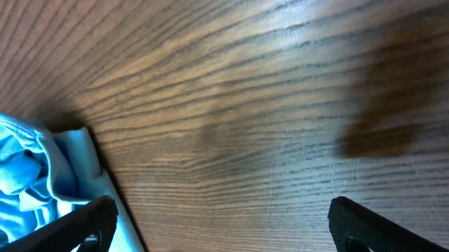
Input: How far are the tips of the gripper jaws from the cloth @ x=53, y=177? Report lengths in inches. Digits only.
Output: 5.8
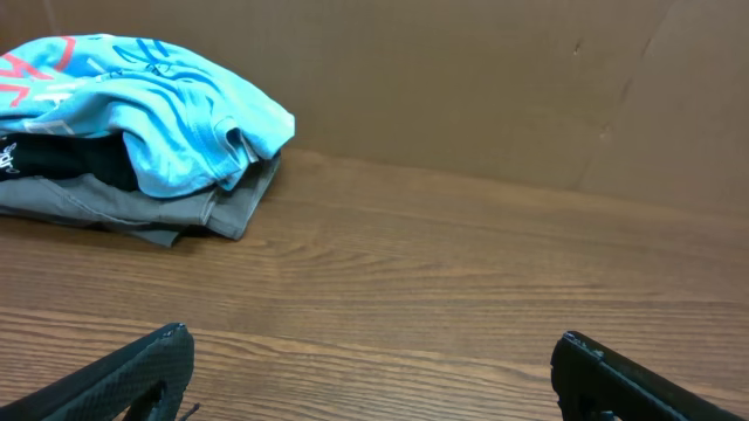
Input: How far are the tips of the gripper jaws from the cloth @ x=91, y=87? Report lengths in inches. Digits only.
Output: 13.9
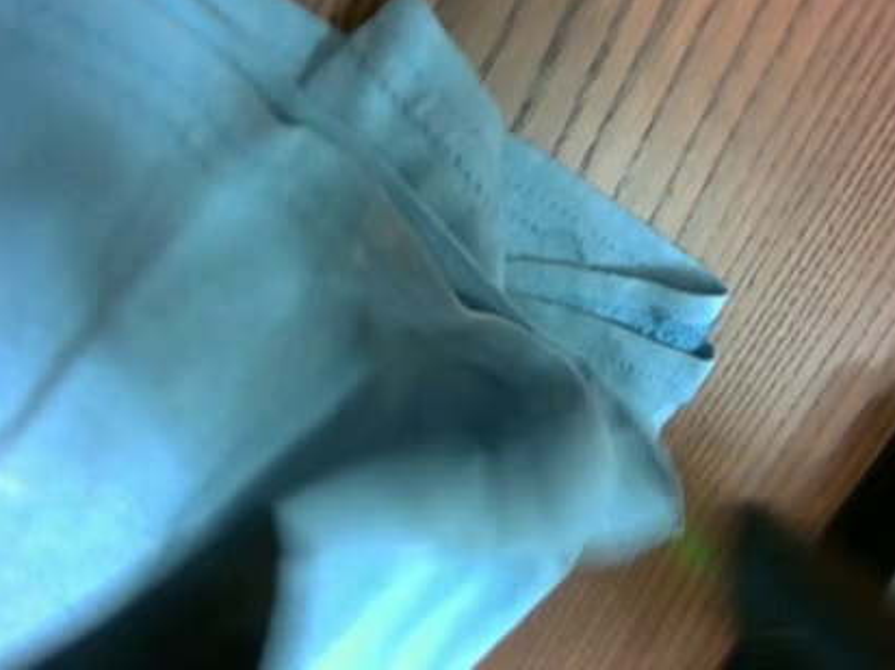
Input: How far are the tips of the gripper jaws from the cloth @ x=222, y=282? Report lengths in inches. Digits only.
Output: 3.3
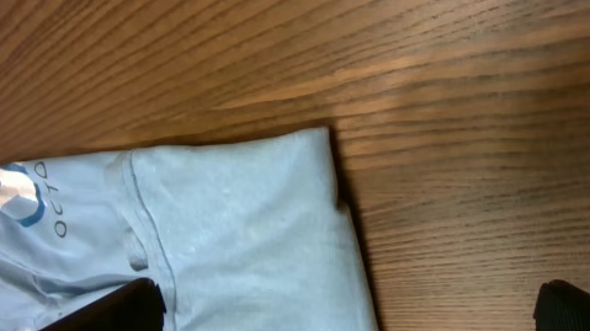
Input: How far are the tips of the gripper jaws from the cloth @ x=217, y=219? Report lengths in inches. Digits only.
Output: 6.7
